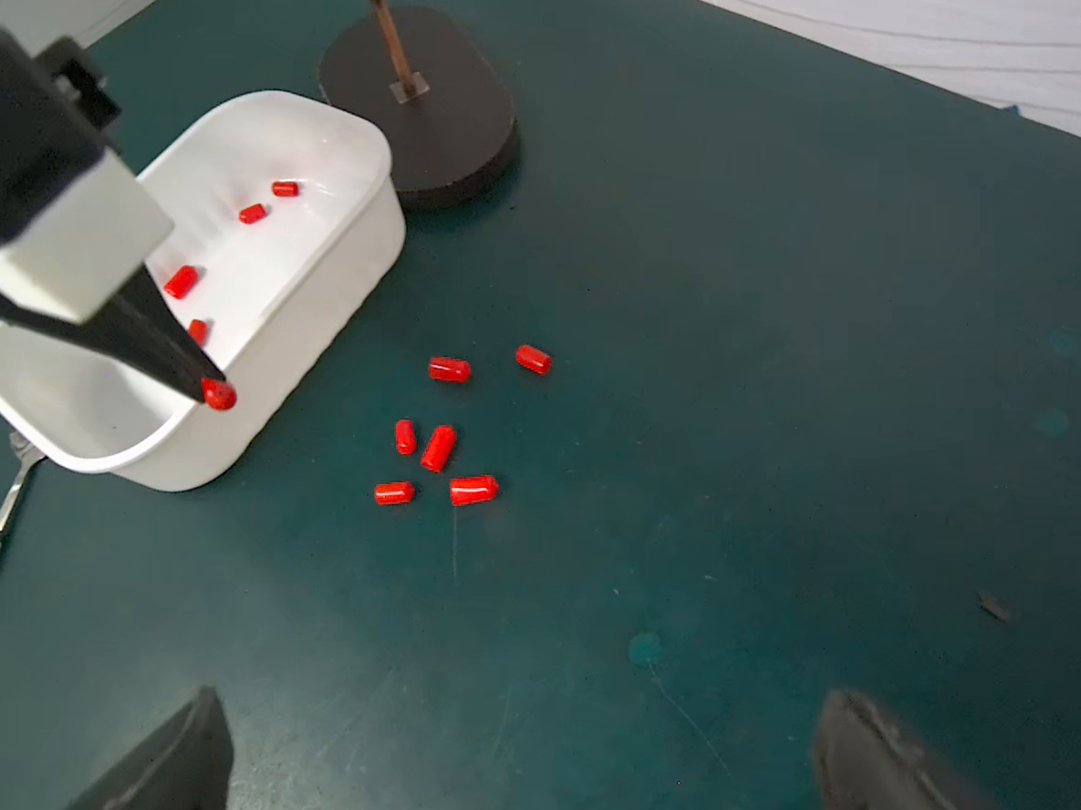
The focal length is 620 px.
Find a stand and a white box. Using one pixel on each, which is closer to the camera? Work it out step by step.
Stand: at (429, 118), depth ≈ 46.3 cm
White box: at (341, 278), depth ≈ 37.3 cm
Comparison: 37.3 < 46.3
Closer: white box
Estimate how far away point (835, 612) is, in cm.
28.0
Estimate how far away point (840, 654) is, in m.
0.271
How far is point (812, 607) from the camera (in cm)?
28.2
